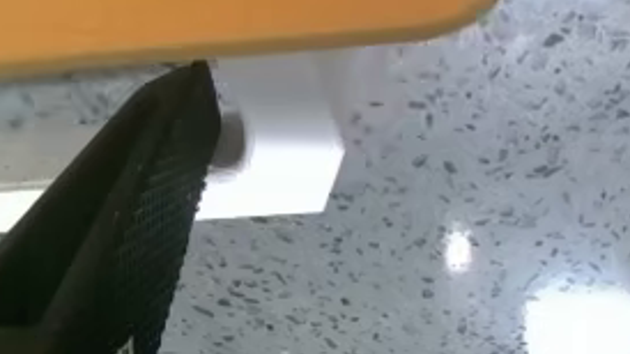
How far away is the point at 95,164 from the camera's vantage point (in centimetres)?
9.9

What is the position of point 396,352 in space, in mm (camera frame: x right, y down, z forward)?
(24, 51, 218)

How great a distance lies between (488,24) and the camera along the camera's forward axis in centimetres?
13.6

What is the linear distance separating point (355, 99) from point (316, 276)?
2.40 inches

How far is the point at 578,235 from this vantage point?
0.564 ft

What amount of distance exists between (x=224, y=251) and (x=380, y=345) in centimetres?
5.5

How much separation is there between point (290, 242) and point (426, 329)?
49mm

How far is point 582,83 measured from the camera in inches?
5.59

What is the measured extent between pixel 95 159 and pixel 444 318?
127 millimetres

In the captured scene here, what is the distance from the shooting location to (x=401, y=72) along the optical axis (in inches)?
5.81

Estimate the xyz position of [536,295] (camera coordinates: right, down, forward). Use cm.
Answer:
(5.8, 3.1, 19.1)

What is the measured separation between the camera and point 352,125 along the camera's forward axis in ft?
0.524

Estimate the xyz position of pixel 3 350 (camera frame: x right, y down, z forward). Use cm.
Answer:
(-2.9, 1.7, 7.8)

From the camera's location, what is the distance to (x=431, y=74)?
147mm

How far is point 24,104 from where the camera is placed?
0.562 feet

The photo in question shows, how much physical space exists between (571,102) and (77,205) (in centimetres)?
9.6

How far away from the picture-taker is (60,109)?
0.171m

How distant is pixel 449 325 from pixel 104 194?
13.0cm
